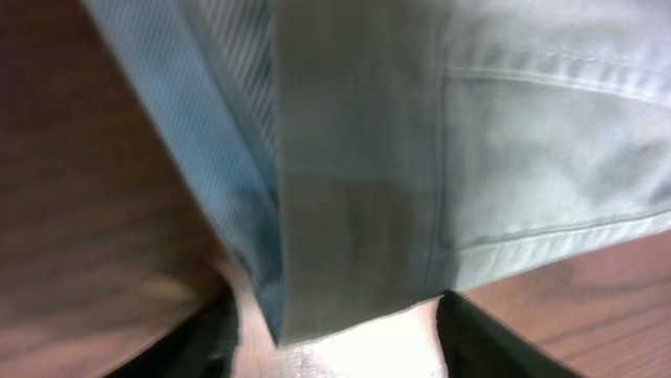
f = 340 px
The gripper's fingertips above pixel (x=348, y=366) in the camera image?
Yes.
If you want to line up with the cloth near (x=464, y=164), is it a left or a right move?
Right.
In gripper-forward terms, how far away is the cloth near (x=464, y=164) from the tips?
2.0 centimeters.
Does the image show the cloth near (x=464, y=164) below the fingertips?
No.
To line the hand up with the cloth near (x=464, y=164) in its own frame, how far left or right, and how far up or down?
3.7 centimeters to the right, 3.6 centimeters up.
